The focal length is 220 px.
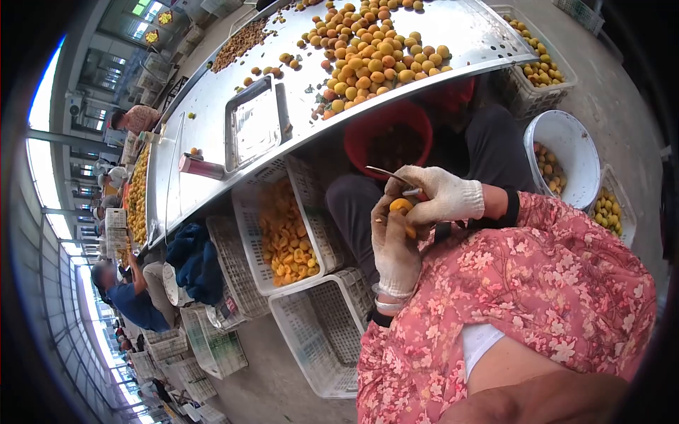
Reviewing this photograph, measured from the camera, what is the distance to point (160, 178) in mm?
1054

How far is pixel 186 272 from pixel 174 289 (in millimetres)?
702

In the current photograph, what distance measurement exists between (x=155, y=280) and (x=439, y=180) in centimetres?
183.5

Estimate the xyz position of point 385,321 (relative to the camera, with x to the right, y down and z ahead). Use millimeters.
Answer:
(58, 172, 305)

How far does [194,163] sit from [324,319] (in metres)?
0.889

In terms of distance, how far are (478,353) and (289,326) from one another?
2.642ft

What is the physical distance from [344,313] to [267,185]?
0.710 m

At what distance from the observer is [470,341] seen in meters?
0.174

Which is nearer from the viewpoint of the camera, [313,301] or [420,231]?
[420,231]

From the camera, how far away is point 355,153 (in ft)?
2.399

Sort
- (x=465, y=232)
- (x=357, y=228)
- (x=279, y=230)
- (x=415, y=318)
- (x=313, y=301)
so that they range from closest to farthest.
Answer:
(x=415, y=318)
(x=465, y=232)
(x=357, y=228)
(x=279, y=230)
(x=313, y=301)

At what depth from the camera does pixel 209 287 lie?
734mm

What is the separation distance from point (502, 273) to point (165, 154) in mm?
1716

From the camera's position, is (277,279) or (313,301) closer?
(277,279)

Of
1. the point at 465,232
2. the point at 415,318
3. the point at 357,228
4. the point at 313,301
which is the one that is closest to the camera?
the point at 415,318

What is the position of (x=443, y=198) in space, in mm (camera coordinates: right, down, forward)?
(122, -17, 259)

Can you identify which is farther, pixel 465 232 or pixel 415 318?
pixel 465 232

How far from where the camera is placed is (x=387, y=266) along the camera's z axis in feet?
0.958

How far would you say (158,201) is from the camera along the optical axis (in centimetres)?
107.4

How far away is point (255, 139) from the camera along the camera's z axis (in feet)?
2.262

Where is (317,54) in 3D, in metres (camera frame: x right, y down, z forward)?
(-0.111, -0.567, 0.628)

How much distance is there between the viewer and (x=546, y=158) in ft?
1.844

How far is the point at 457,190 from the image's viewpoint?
0.255m
